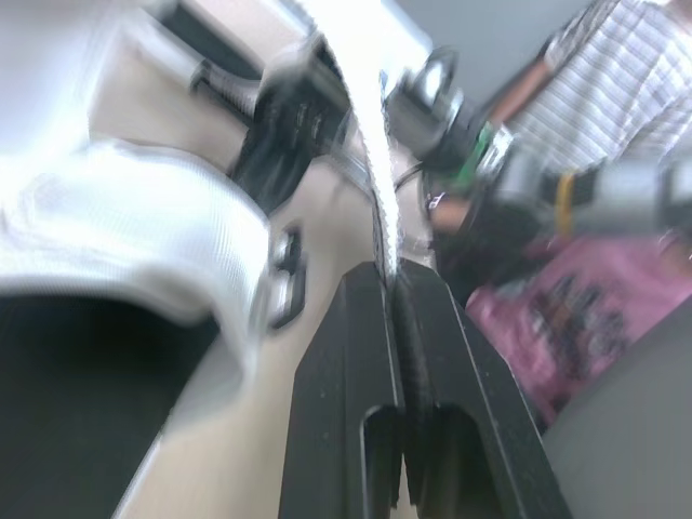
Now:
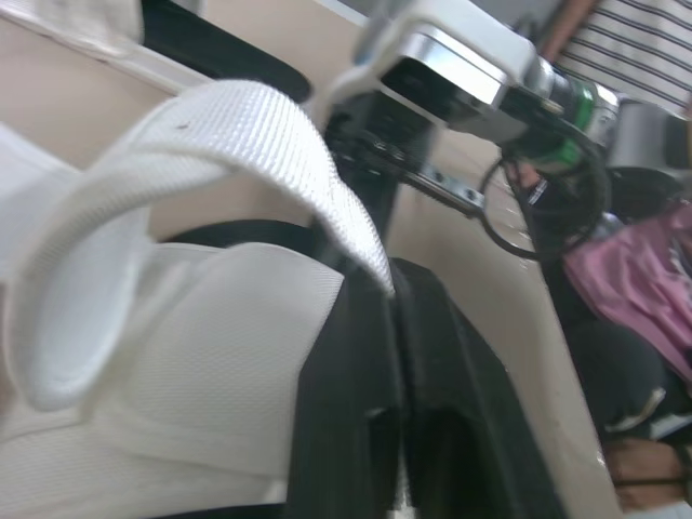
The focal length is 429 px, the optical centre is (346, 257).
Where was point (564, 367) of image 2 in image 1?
hidden
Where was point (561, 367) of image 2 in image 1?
hidden
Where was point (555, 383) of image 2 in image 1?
hidden
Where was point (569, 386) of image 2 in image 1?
hidden
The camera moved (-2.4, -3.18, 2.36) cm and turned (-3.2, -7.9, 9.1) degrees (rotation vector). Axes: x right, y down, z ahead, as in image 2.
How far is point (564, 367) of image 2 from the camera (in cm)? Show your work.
Match in image 1: hidden, so can't triangulate
Depth ~ 26.9 cm
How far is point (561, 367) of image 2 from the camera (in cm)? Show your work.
Match in image 1: hidden, so can't triangulate
Depth ~ 26.8 cm
